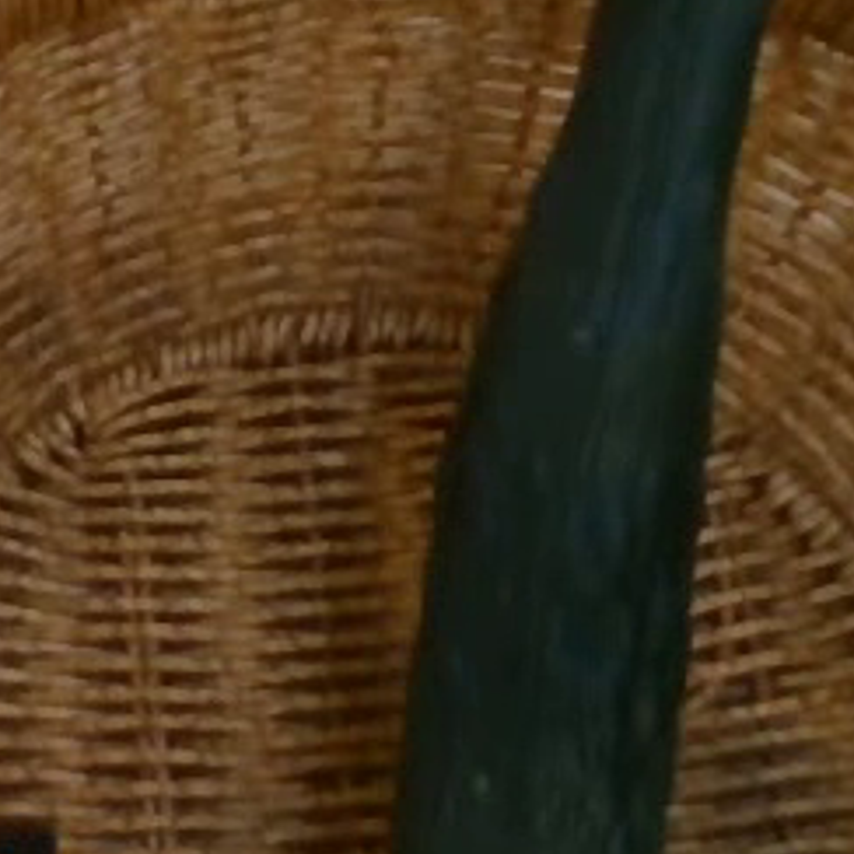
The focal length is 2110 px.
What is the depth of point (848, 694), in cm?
31.8
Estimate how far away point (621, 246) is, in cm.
26.9
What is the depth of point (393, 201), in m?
0.34
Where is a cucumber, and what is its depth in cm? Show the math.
Position in the image: (558, 596)
Endpoints: (439, 480), (703, 513)
Apparent span = sqrt((703 - 439)^2 + (513 - 480)^2) = 266 px
Real span ≈ 3.3 cm
Depth = focal length * real span / apparent span = 2110 * 3.3 / 266 = 26.2 cm
